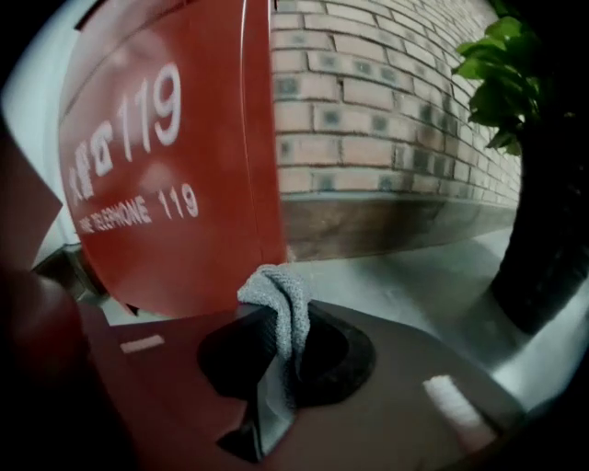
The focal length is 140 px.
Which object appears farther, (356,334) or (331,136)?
(331,136)

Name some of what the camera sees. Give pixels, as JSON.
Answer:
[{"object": "red fire extinguisher box", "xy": [157, 176]}, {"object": "brick wall", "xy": [368, 120]}]

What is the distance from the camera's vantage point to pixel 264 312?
0.082 m

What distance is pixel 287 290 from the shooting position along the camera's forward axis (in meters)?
0.092

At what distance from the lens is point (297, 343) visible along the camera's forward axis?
84 mm

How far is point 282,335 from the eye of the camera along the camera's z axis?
0.279 feet

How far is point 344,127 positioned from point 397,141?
0.284 feet

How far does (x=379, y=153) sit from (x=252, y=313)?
244mm

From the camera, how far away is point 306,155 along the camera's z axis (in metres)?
0.176

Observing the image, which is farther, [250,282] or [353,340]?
[250,282]

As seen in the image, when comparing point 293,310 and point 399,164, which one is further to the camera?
point 399,164

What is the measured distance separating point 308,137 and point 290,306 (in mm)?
196

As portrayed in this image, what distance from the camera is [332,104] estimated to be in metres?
0.143

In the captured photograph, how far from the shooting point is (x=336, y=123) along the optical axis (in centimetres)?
15.5

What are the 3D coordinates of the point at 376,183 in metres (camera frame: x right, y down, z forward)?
(0.129, -0.075, 0.189)

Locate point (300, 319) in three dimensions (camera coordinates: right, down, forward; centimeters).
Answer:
(0.5, 6.0, 8.5)

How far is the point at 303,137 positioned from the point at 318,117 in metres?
0.035

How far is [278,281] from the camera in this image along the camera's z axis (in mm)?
95
